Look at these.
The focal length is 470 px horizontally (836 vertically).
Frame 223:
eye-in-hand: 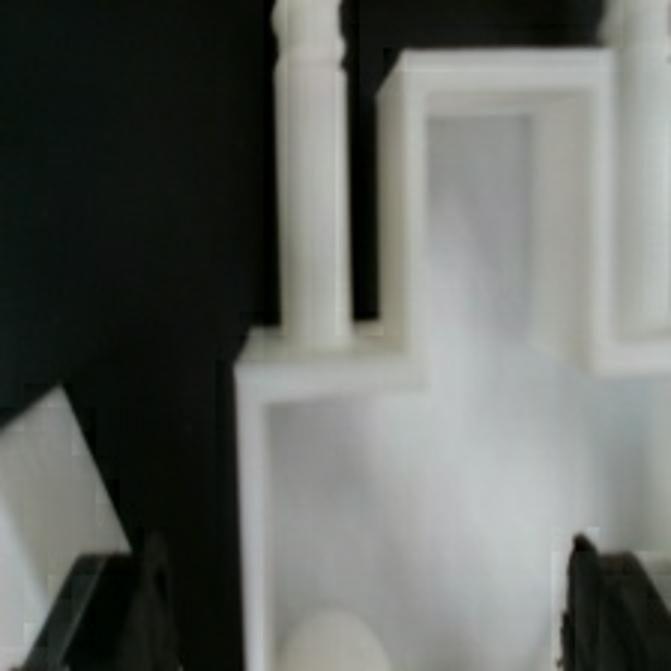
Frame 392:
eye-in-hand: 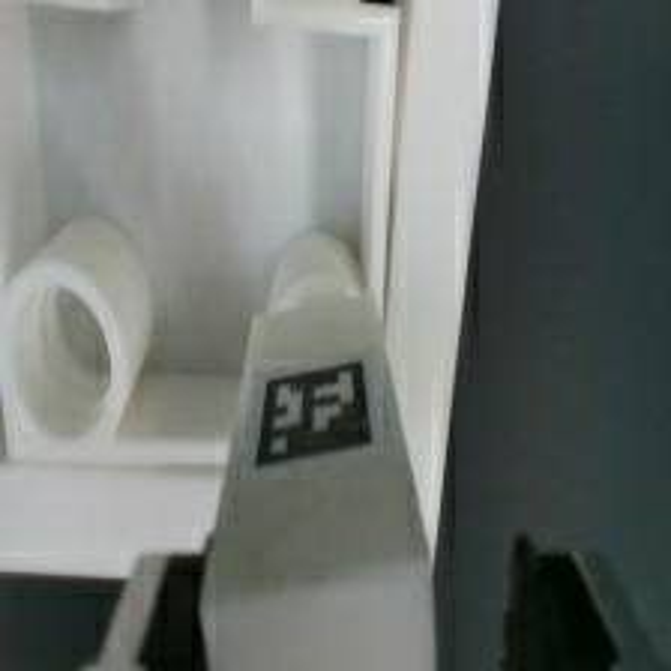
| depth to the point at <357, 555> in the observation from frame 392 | 2.7 inches |
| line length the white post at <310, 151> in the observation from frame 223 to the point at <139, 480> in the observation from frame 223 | 2.4 inches |
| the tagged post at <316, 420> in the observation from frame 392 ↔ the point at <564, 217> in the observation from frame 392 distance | 4.3 inches |
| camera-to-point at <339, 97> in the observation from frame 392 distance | 5.6 inches |
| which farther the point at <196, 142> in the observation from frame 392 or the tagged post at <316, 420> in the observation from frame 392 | the point at <196, 142> in the observation from frame 392 |
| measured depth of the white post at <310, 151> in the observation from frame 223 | 3.7 inches |
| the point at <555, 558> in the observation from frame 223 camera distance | 4.8 inches |
